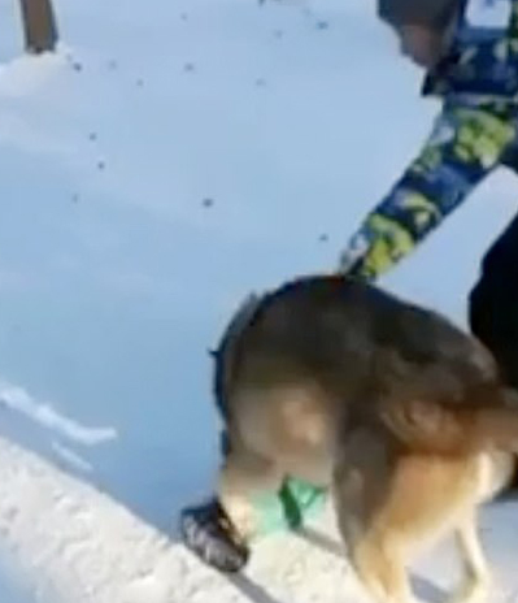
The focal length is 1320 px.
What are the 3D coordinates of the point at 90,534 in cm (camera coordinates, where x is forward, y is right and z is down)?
(384, -49, 67)

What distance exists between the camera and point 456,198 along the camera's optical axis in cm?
300

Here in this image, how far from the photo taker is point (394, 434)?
2.83 metres

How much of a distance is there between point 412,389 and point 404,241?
367 mm

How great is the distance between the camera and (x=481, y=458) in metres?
2.79

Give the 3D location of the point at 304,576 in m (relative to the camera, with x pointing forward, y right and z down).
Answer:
(3.57, 0.12, 0.74)

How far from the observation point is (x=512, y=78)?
297 cm

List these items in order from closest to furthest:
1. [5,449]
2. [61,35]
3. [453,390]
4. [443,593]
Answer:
[453,390] < [443,593] < [5,449] < [61,35]

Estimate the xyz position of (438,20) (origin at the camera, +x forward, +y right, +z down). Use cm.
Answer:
(288, 39, -62)

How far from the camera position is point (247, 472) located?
3423 mm

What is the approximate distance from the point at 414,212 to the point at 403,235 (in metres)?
0.06

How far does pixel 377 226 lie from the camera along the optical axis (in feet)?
9.88

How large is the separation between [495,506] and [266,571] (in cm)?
70

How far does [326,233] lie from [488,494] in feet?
9.46

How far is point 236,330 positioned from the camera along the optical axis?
10.9 ft

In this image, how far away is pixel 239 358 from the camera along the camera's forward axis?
325 centimetres

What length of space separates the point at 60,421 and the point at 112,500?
1.82ft

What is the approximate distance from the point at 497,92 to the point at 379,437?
82 cm

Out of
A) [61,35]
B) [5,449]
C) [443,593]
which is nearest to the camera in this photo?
[443,593]

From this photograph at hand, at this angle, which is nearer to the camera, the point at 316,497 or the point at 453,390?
the point at 453,390

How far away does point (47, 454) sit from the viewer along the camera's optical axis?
423 centimetres

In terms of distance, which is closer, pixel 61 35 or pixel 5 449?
pixel 5 449

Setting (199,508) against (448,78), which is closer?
(448,78)
